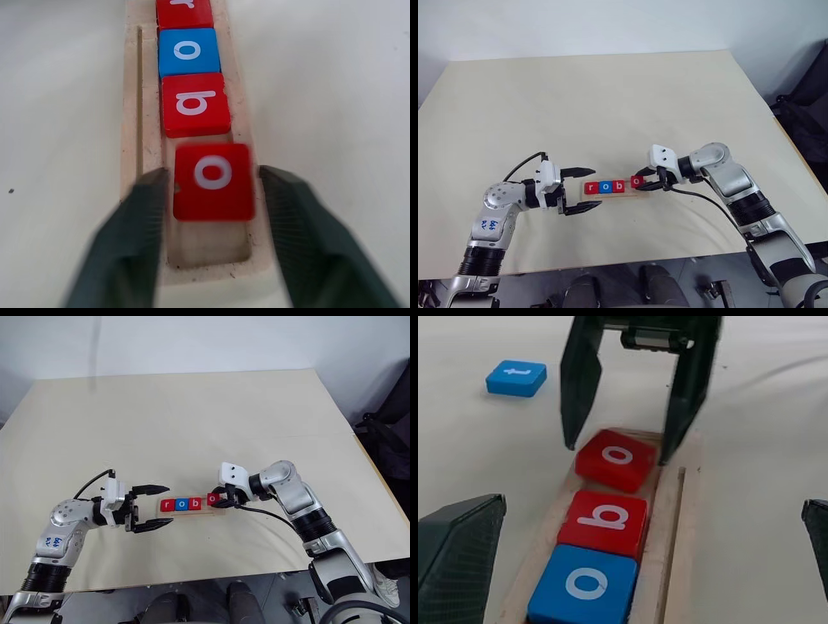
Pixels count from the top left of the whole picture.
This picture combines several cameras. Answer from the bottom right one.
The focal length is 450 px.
**Tell me the distance from the viewpoint to the narrow pale wooden tray at (x=676, y=584). Answer in a sentence.**
The estimated depth of the narrow pale wooden tray at (x=676, y=584) from the camera is 146 mm.

**Which object, the spot at pixel (x=689, y=462) or the spot at pixel (x=444, y=515), has more distance to the camera? Answer in a sentence.**
Of the spot at pixel (x=689, y=462) and the spot at pixel (x=444, y=515), the one sitting further away is the spot at pixel (x=689, y=462).

**Does the spot at pixel (x=583, y=479) fall at a range of less than 400 mm from the camera? (Y/N)**
Y

**Give the 3D distance separating the spot at pixel (x=703, y=379) and the narrow pale wooden tray at (x=676, y=584). Answer in a sentence.**
From the spot at pixel (x=703, y=379) to the narrow pale wooden tray at (x=676, y=584) it is 90 mm.

**camera to the spot at pixel (x=464, y=614) longer than camera to the spot at pixel (x=703, y=379)? (Y/N)**
N

**In terms of distance to the camera, which is greater: the spot at pixel (x=689, y=363) or the spot at pixel (x=545, y=543)? Answer in a sentence.**
In this photo, of the spot at pixel (x=689, y=363) and the spot at pixel (x=545, y=543), the more distant one is the spot at pixel (x=689, y=363).

